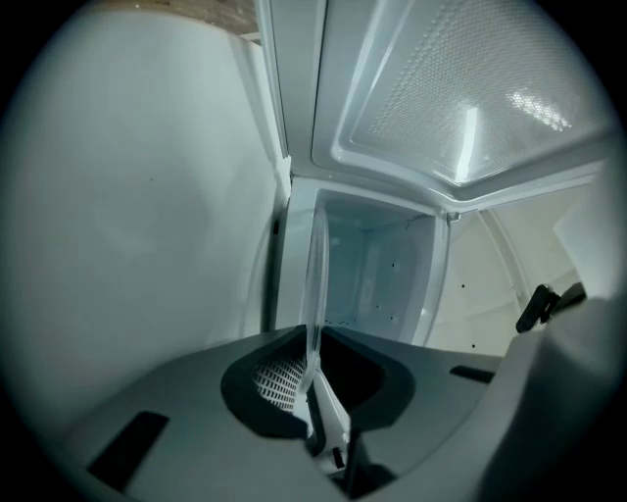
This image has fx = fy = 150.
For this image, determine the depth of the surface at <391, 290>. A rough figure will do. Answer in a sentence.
It's about 297 mm away.

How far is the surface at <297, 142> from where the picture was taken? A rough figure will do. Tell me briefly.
98 mm.

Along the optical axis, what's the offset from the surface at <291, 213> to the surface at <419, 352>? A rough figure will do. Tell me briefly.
-101 mm, approximately.

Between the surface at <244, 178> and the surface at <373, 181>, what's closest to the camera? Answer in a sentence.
I'd say the surface at <244, 178>.

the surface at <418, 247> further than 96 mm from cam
yes

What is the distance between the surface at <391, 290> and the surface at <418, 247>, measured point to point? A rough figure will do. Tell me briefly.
Approximately 130 mm.

